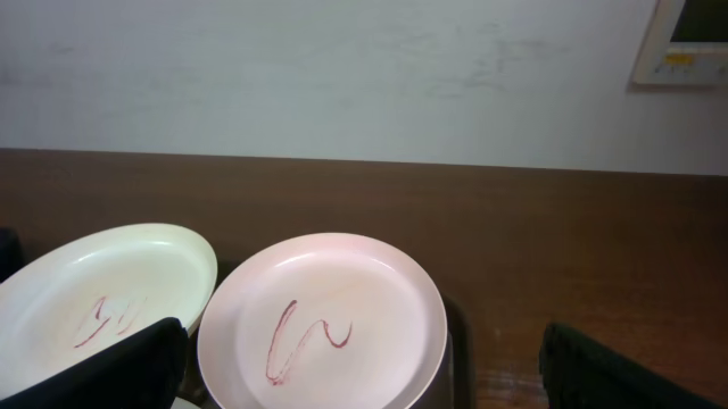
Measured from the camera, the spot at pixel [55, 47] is 54.6cm away.
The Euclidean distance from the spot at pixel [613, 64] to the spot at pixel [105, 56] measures 71.3cm.
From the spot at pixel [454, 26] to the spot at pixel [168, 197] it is 44.3cm.
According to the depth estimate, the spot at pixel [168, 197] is 50.2cm from the camera.
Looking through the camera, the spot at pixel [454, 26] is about 47.5cm away.
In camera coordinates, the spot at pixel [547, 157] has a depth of 54.8cm.
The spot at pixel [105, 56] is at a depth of 54.4cm.
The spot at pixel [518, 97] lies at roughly 50.9cm from the camera.
